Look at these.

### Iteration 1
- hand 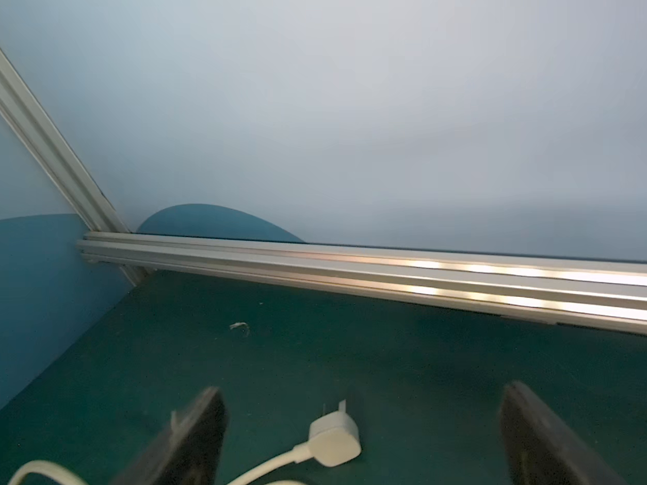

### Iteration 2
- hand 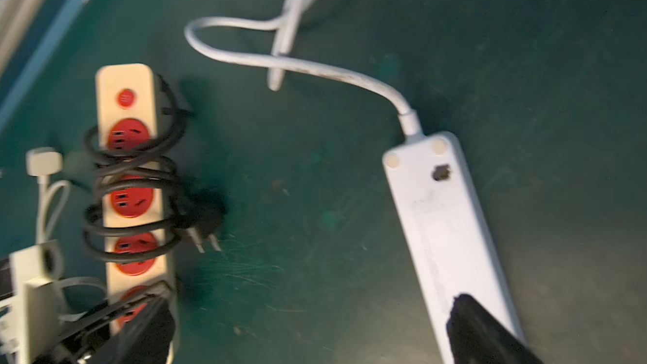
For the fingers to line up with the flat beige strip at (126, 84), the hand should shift 15.1 cm to the left.
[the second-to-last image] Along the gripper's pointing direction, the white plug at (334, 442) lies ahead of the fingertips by 10.3 cm.
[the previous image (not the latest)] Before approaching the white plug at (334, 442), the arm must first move 1.7 cm to the left and 17.5 cm down.
